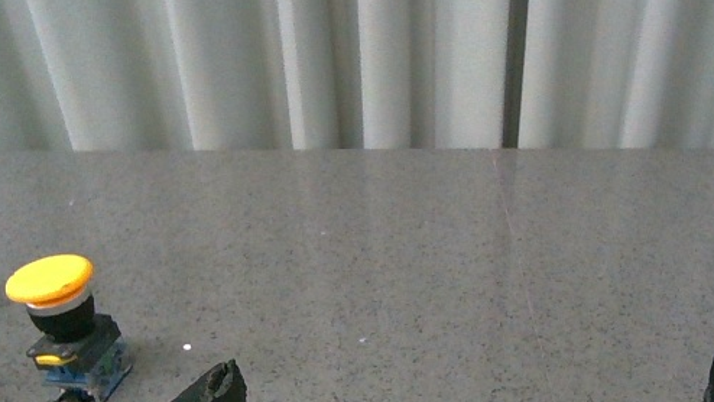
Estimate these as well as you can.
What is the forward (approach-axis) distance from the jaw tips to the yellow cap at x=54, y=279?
6.5 in.

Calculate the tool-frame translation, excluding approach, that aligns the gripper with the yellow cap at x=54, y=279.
7.4 in left / 3.5 in down.

